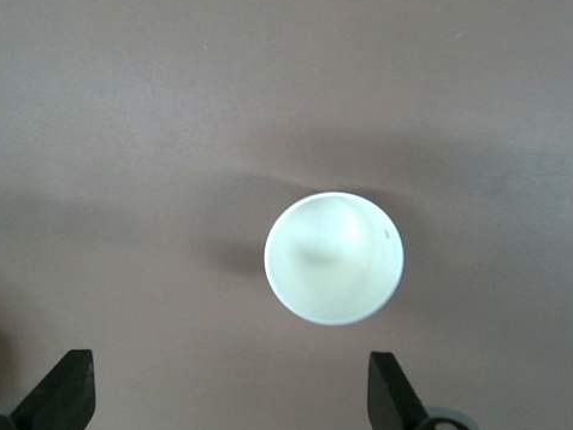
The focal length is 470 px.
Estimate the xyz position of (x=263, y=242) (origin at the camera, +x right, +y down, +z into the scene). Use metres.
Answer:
(-0.018, 0.020, 0.350)

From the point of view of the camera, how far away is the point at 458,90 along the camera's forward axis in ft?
1.096

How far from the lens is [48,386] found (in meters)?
0.125

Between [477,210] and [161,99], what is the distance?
24.4cm

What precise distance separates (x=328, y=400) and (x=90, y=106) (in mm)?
288

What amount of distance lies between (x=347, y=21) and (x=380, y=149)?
94 mm

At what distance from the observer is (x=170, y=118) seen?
335 mm

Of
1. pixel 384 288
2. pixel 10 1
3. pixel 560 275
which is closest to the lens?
pixel 384 288

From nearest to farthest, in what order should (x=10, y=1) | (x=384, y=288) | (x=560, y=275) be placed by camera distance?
(x=384, y=288) < (x=10, y=1) < (x=560, y=275)

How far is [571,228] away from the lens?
1.151 feet

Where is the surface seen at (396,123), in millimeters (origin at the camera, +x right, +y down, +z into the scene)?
(79, -66, 337)

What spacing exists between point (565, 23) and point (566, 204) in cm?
12.7

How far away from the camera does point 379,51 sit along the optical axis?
329 millimetres

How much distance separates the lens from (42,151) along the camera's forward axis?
13.27 inches

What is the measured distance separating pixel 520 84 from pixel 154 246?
28.9cm

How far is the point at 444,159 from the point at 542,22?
0.114m

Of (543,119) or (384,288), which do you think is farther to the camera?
(543,119)

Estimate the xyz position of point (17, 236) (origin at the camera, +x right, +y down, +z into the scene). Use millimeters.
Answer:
(-207, 17, 347)

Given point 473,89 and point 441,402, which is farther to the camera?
point 441,402

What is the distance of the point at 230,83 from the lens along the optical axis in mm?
331

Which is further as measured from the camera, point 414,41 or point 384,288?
point 414,41

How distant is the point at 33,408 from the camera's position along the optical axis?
0.115 metres

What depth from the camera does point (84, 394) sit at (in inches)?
5.65
